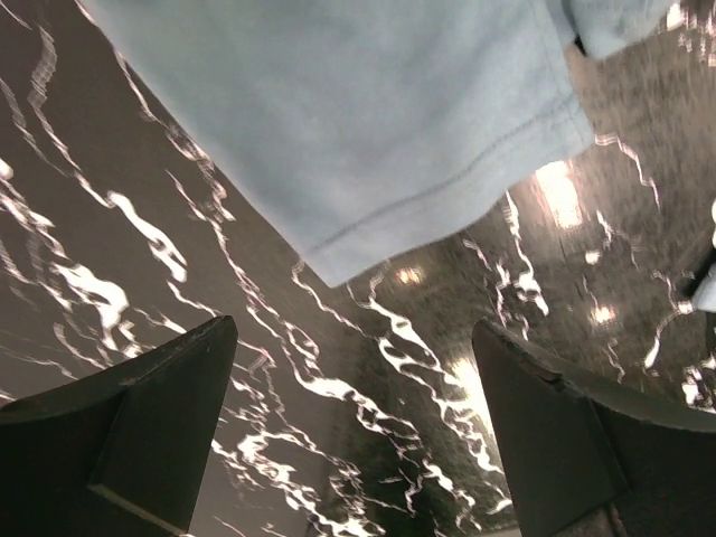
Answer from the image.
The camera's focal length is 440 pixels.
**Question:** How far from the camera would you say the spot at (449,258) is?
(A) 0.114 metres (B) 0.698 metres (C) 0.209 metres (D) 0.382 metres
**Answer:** C

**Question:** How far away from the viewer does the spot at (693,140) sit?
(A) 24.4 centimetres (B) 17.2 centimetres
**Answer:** B

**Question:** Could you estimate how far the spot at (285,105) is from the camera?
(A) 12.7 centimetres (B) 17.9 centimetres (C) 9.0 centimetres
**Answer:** B

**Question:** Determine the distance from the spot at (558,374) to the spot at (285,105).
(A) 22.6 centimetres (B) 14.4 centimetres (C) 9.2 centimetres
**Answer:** B

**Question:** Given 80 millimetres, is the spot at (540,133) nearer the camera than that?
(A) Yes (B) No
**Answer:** B

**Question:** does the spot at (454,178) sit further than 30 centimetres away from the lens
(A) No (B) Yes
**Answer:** A

